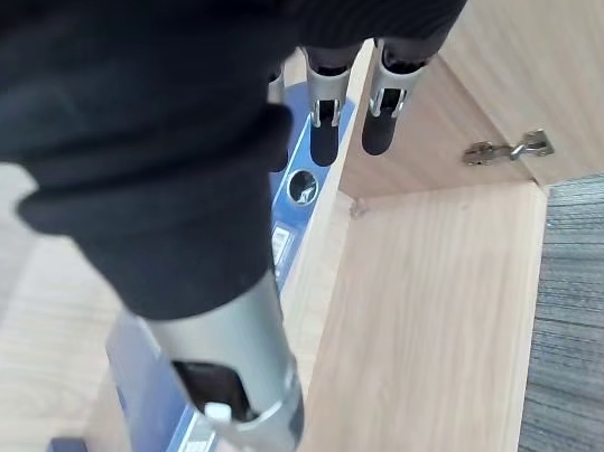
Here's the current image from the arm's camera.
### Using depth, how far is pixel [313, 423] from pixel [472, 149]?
548 millimeters.

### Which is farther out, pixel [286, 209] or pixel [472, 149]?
Pixel [472, 149].

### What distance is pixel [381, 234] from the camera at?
681 millimeters.

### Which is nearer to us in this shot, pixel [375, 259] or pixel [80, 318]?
Pixel [80, 318].

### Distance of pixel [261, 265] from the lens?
59 millimeters.

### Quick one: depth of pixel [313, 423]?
635 millimeters.

